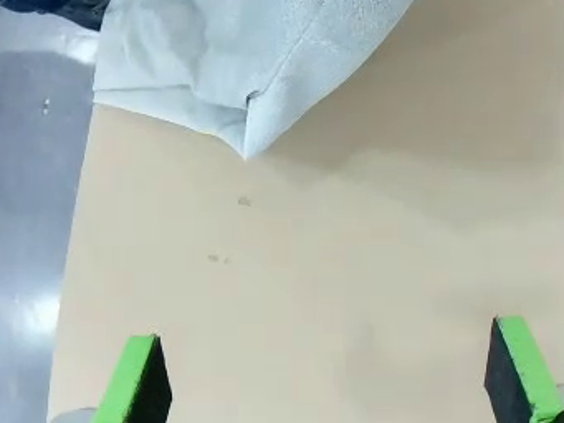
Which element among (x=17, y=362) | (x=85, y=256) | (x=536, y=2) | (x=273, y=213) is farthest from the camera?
(x=17, y=362)

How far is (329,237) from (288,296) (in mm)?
60

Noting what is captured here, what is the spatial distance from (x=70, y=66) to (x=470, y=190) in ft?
5.115

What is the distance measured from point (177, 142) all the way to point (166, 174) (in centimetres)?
3.0

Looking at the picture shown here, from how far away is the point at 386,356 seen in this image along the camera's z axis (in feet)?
1.459

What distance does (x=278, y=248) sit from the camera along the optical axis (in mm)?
480

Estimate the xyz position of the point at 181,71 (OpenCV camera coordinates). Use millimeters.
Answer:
(-89, -122, 510)

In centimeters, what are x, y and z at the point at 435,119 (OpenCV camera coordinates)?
(11.3, -6.6, 42.4)

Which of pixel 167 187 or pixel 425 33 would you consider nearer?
pixel 425 33

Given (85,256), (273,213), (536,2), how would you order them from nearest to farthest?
(536,2)
(273,213)
(85,256)

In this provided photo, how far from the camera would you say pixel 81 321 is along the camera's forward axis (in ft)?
1.866

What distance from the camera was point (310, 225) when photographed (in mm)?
467

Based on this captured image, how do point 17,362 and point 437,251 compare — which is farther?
point 17,362

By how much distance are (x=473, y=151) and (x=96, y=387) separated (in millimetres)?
419

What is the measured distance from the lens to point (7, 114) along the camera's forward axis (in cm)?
181.6

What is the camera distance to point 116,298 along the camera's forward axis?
550mm

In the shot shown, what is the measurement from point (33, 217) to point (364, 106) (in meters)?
1.559

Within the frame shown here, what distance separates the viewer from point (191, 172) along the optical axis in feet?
1.677

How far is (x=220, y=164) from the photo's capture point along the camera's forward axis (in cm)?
49.9

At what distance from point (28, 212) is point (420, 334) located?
1.608 meters

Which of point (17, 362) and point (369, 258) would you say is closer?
point (369, 258)

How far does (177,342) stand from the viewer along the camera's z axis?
0.523 m

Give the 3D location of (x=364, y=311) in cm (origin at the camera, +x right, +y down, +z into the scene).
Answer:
(6.3, 7.7, 45.1)
